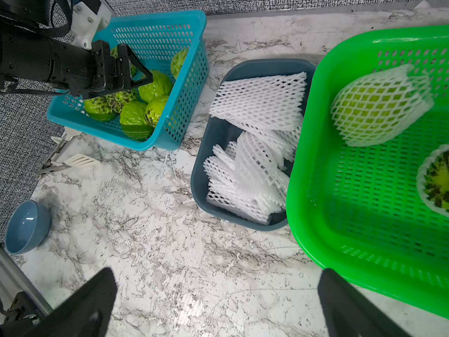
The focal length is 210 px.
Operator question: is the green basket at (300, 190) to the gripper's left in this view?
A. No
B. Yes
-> A
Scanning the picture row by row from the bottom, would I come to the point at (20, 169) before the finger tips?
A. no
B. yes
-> A
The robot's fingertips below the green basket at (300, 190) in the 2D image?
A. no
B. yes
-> B
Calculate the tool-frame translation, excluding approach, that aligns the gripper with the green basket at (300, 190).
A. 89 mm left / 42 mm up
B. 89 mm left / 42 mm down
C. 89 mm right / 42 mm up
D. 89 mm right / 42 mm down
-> D
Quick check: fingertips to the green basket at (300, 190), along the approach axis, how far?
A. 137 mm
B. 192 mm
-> A
